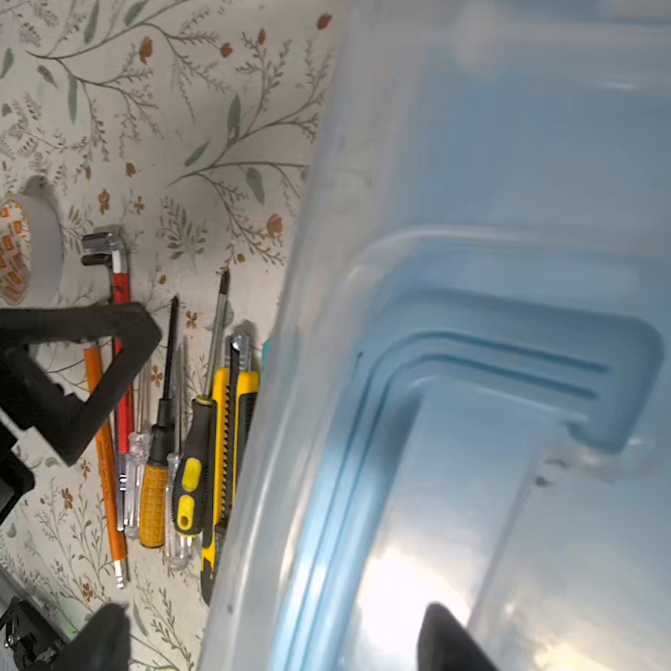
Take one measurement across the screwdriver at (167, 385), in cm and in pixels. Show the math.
Actual size ≈ 16.2 cm
Edges: (149, 547), (177, 296)
Size in the image = √((177 − 149)² + (547 − 296)²) = 253 px
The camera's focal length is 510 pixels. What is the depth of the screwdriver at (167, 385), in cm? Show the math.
Depth = focal length × actual size ÷ size in the image = 510 × 16.2 ÷ 253 = 32.7 cm
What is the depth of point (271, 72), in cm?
28.0
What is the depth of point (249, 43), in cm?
28.9
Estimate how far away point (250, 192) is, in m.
0.296
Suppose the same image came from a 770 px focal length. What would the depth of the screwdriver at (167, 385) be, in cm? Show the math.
Depth = focal length × actual size ÷ size in the image = 770 × 16.2 ÷ 253 = 49.3 cm
